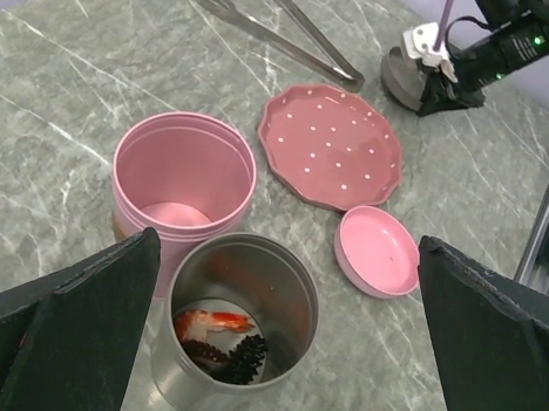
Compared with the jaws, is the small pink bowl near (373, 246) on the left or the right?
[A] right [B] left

[A] right

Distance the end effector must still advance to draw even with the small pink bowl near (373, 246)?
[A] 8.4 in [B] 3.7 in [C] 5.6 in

[A] 8.4 in

